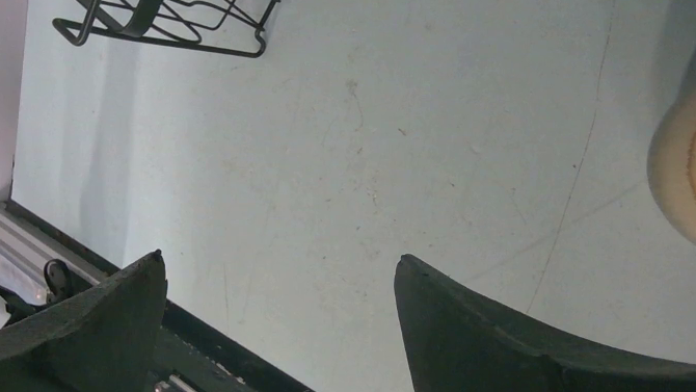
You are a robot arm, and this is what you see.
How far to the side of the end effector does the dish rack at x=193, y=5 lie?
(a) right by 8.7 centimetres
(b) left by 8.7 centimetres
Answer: b
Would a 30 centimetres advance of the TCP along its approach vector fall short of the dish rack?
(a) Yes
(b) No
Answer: a
